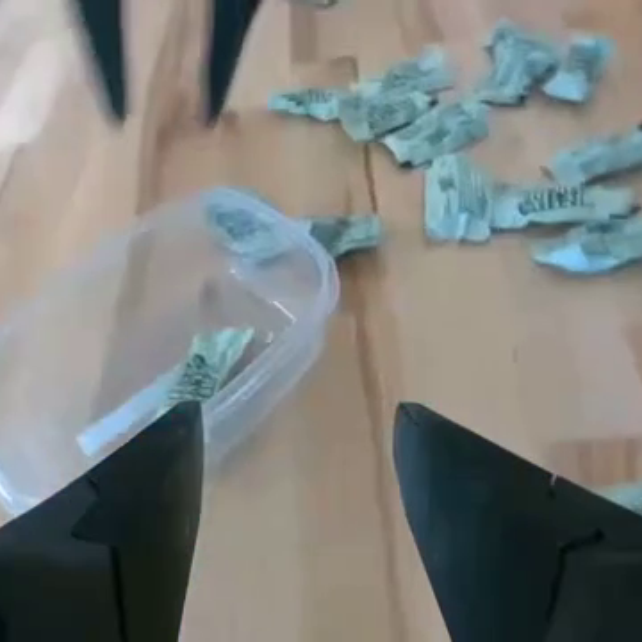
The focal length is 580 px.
Question: Would pushing the pale green packet at 601,246 toward the gripper mean moving it rightward in the camera's view?
Answer: no

Question: Would a sideways shift to the camera's right take the gripper away from or toward the pale green packet at 601,246?
Answer: toward

